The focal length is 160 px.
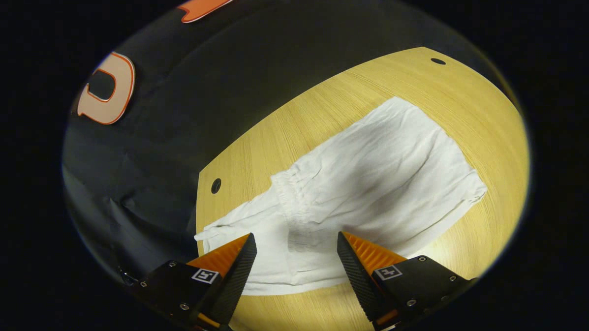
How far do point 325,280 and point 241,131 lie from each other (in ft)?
1.712

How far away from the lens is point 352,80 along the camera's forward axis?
0.361m

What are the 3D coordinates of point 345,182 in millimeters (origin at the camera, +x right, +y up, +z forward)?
(77, -28, 226)

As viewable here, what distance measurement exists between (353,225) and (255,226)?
204 millimetres

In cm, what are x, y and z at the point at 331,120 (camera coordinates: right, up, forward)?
(8.6, 11.6, 34.0)

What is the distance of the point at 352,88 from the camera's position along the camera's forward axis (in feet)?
1.145

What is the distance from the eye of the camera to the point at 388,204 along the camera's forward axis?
0.163m

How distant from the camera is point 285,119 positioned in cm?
43.7

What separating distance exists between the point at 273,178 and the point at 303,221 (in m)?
0.100

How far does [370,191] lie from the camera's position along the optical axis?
0.190 meters

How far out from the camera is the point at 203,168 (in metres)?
0.613

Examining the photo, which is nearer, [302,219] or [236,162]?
[302,219]

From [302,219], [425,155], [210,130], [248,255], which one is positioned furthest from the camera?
[210,130]

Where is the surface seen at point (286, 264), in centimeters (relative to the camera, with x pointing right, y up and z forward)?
(-1.4, -20.0, 22.7)

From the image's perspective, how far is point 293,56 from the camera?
0.306m

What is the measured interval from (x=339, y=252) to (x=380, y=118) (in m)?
0.244

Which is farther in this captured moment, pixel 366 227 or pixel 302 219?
pixel 302 219

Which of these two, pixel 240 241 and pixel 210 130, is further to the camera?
pixel 210 130

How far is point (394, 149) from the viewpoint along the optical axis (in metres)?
0.193

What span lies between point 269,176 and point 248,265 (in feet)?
0.921

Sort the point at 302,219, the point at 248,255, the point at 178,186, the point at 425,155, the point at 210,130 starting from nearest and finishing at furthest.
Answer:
the point at 248,255
the point at 425,155
the point at 302,219
the point at 210,130
the point at 178,186

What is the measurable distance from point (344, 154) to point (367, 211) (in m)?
0.114

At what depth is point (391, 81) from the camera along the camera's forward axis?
0.936ft
